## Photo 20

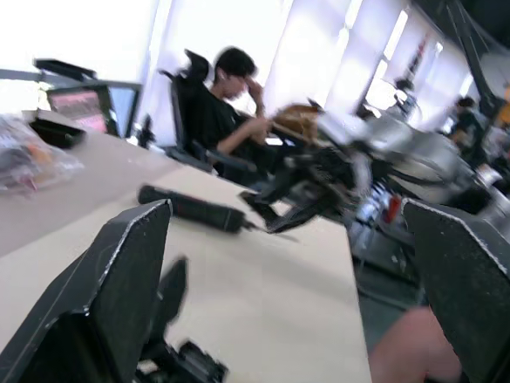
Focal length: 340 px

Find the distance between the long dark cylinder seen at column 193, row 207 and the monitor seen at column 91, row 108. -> 63.6 cm
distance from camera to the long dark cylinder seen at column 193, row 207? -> 54.8 cm
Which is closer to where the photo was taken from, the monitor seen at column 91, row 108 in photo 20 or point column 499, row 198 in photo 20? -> point column 499, row 198 in photo 20
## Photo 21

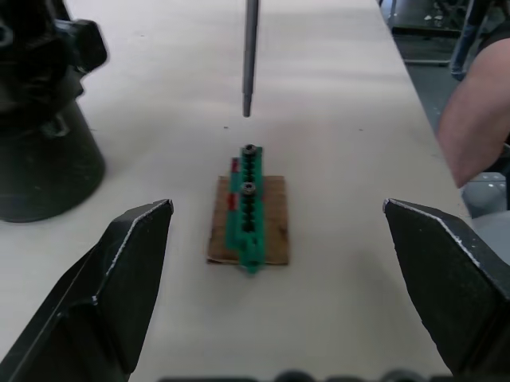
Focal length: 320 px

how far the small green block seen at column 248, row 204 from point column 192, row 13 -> 23.3 cm
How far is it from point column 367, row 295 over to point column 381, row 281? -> 0.7 cm
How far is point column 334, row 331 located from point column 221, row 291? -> 3.6 cm
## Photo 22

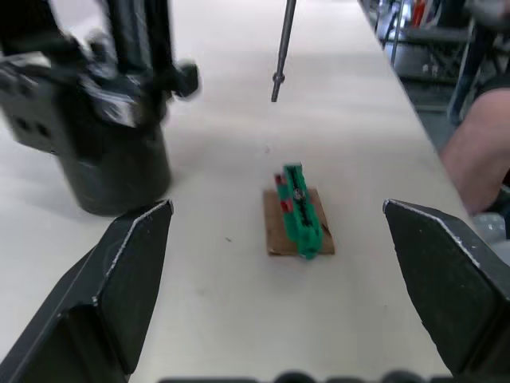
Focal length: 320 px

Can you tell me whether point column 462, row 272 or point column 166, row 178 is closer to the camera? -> point column 462, row 272
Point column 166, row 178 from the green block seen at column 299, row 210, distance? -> 6.6 cm
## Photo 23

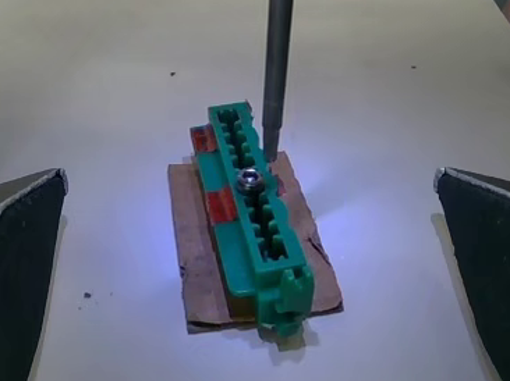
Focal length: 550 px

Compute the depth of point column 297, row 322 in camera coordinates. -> 9.1 cm
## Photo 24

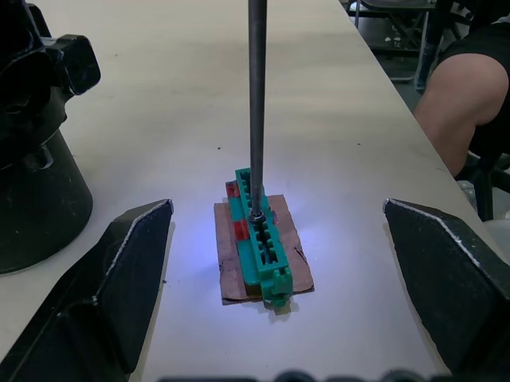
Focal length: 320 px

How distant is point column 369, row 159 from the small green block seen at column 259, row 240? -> 7.5 cm
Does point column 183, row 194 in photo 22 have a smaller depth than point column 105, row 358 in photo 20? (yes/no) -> no
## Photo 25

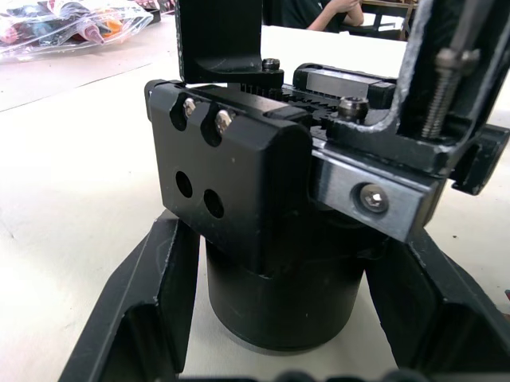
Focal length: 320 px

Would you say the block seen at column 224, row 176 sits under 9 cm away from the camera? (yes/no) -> yes
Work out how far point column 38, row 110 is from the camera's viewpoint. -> 22.0 cm
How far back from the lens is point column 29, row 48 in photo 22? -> 12.0 cm
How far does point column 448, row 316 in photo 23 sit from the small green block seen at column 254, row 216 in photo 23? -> 3.8 cm
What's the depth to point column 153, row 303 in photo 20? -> 8.7 cm
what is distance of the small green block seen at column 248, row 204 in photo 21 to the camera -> 10.4 cm
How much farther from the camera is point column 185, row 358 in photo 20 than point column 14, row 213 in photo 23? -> 14.7 cm
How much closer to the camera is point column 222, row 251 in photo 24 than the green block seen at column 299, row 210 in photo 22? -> 2.5 cm
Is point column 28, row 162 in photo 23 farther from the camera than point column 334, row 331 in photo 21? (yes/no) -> yes
